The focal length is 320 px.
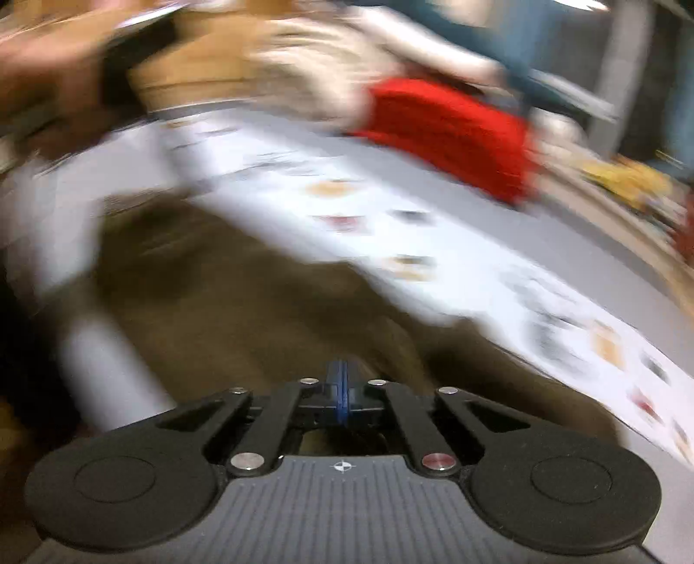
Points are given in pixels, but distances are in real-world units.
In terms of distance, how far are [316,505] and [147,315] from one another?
1.037ft

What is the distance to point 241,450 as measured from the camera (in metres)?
0.061

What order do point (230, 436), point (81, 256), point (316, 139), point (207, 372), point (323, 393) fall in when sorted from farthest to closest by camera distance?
point (316, 139), point (81, 256), point (207, 372), point (323, 393), point (230, 436)

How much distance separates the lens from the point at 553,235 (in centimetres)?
75.1

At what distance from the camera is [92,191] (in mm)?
460

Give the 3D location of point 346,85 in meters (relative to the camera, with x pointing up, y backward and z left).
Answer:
(0.697, -0.926, -0.012)

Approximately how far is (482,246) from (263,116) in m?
0.899

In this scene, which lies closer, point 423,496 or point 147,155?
point 423,496

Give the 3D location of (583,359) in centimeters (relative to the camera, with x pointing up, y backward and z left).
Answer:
(-10.1, -39.4, -37.2)

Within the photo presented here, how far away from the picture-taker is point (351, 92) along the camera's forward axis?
924 mm

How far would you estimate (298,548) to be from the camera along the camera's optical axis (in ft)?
0.119

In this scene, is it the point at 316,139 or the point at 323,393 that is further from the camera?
the point at 316,139

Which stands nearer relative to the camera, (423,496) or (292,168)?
(423,496)

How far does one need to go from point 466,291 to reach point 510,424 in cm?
40.7

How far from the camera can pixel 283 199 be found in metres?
0.544

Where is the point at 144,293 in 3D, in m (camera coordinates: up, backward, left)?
(0.001, -0.305, 0.215)

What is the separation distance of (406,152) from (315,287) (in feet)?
2.645

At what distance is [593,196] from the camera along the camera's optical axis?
1.048m

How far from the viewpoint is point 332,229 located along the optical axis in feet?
1.649

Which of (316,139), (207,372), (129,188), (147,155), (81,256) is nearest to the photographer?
(207,372)

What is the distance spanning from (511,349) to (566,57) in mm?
2230

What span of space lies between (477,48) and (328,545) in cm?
126.0

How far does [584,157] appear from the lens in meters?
1.376
